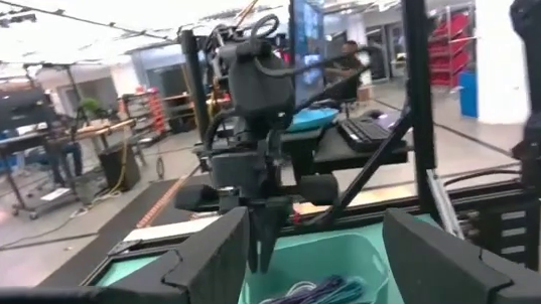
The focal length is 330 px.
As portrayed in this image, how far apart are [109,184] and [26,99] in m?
1.336

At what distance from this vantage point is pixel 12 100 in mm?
3883

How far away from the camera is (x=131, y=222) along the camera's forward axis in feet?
10.638

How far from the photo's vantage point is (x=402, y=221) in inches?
3.52

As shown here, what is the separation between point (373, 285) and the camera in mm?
484

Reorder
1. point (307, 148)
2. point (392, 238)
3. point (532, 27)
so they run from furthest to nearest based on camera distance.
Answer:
point (307, 148)
point (532, 27)
point (392, 238)

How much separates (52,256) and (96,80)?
9.996 ft

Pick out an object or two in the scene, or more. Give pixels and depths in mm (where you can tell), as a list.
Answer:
- USB-C Cables [309, 297]
- pale blue-green bin [363, 267]: 514 mm

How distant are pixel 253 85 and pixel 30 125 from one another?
466.7 centimetres

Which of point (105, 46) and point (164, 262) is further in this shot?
point (105, 46)

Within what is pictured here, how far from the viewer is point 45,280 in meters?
2.489

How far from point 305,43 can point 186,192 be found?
2.563 feet

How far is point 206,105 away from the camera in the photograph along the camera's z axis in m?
1.137

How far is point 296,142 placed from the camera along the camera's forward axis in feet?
3.496

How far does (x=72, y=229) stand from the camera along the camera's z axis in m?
3.390

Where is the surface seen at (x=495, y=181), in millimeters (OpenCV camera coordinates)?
(524, 69, 725)

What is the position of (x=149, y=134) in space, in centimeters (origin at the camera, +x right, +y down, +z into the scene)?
(-196.0, -28.2, 543.2)

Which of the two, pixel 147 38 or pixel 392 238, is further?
pixel 147 38
